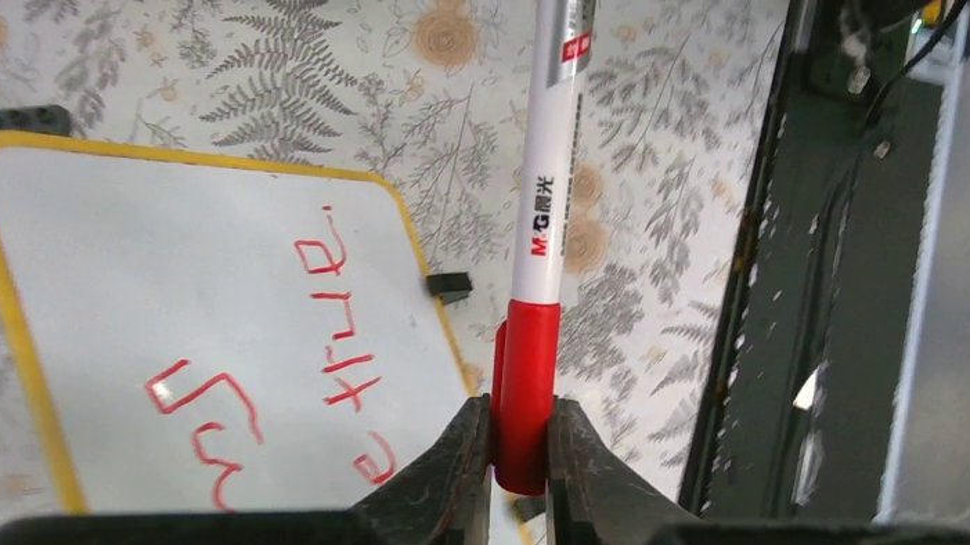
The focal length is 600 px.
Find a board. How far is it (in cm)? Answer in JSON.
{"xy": [241, 367], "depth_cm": 25.2}
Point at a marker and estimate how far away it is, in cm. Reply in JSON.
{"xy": [526, 335], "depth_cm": 11.9}
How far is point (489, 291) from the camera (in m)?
0.398
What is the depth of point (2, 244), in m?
0.199
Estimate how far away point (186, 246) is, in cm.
25.1
